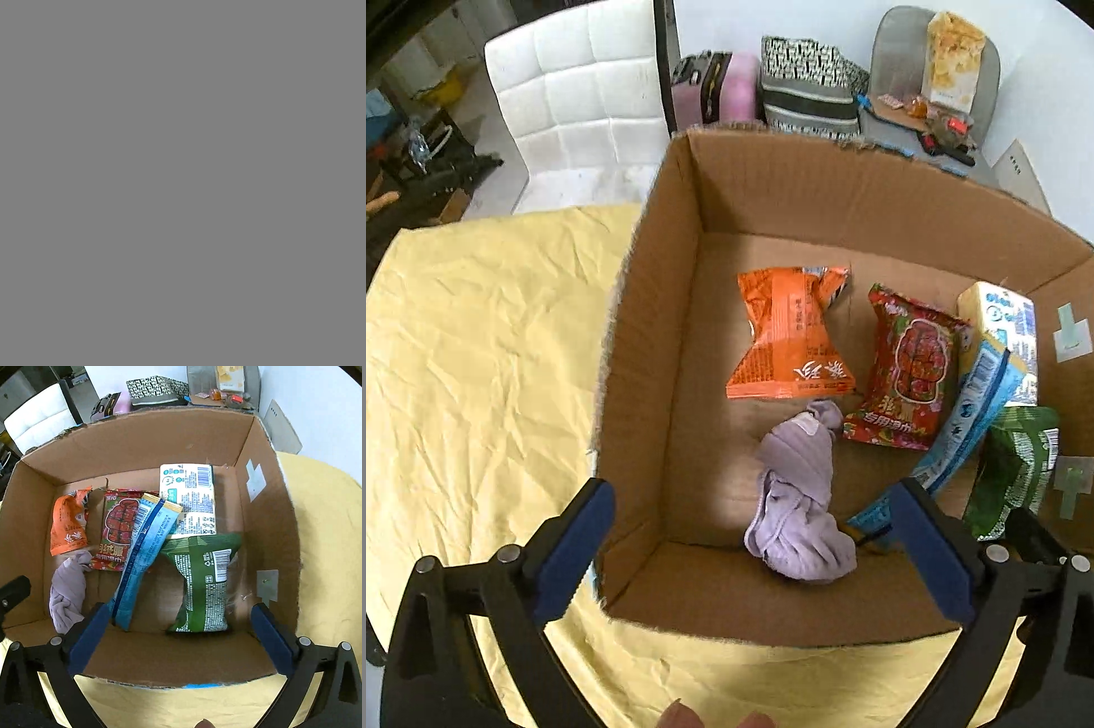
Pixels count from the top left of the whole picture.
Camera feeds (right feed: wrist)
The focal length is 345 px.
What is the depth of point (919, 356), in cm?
22.0
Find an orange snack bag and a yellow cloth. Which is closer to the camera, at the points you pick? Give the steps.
Orange snack bag: at (787, 336), depth ≈ 20.3 cm
Yellow cloth: at (468, 359), depth ≈ 23.6 cm
Comparison: 20.3 < 23.6
Closer to the camera: orange snack bag
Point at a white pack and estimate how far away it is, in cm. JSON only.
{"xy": [1011, 314], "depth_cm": 20.1}
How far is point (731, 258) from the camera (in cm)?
25.3
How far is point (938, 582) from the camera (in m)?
0.070
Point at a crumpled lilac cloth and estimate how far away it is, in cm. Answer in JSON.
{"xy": [798, 499], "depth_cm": 17.6}
